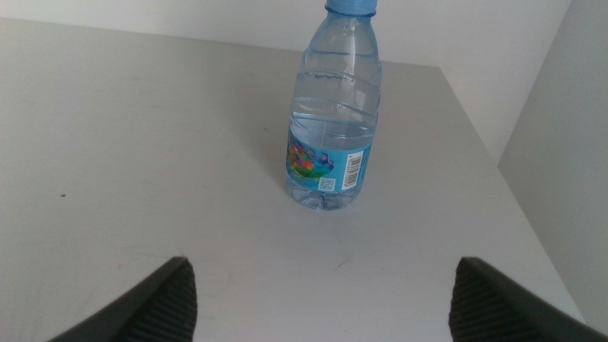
Measured sideways from the fingers, the position of the bottle at (336, 91) is 0.6 inches to the right.
In the eye-in-hand camera, the up/down gap between the gripper's aim and the bottle at (336, 91) is 0.8 inches up.
From the lens, the bottle at (336, 91) is about 11.2 inches away.
